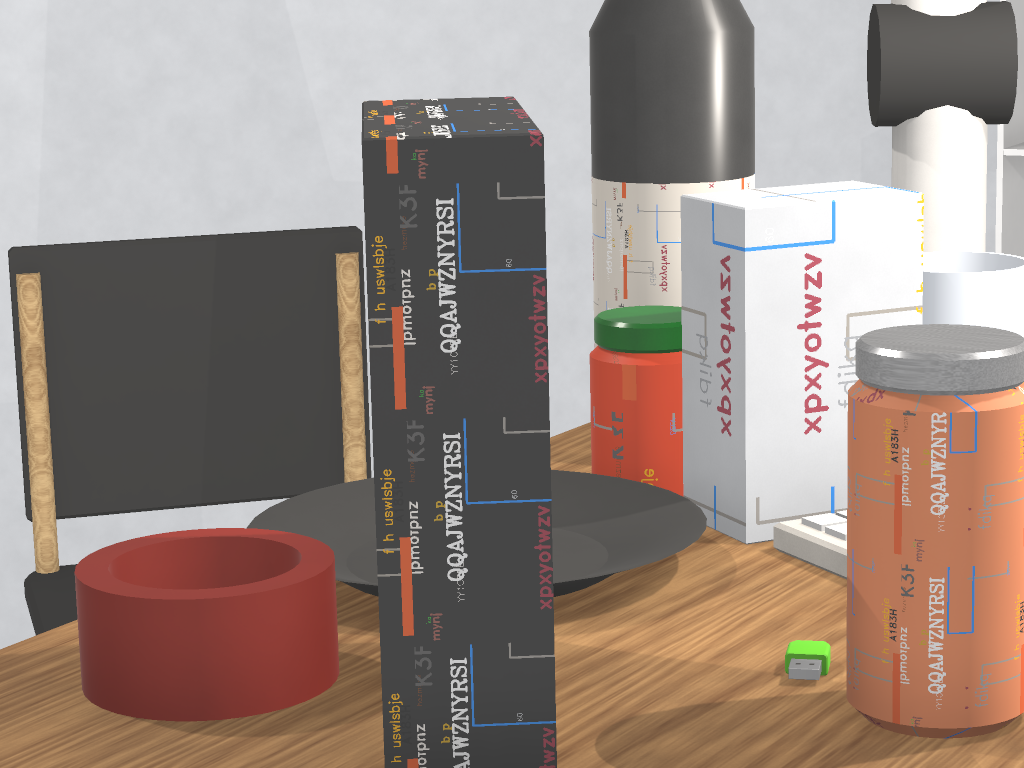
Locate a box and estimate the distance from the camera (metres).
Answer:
(784, 339), 1.097 metres

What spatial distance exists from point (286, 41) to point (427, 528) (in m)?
2.962

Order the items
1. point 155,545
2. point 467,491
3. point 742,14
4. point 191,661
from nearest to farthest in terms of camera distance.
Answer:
point 467,491
point 191,661
point 155,545
point 742,14

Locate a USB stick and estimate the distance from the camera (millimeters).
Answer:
(807, 659), 919 millimeters

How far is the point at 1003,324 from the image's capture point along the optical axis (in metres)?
1.235

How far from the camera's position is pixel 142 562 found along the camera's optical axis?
3.121 feet

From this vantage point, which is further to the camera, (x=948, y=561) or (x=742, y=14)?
(x=742, y=14)

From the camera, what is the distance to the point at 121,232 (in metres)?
3.676

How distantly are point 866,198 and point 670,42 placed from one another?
0.525ft

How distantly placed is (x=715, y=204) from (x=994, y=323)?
21.4 centimetres

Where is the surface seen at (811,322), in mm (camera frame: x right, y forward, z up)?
(141, 1102, 29)

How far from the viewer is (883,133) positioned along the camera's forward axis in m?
4.000

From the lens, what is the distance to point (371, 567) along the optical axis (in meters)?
1.071

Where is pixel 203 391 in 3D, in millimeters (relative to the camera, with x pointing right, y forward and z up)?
(-371, 2817, -9)

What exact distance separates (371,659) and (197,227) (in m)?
2.812

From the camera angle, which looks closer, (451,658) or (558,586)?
(451,658)

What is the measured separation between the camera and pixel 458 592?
812 mm

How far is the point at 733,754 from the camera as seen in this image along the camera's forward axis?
838 mm

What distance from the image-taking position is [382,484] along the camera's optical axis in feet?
2.634
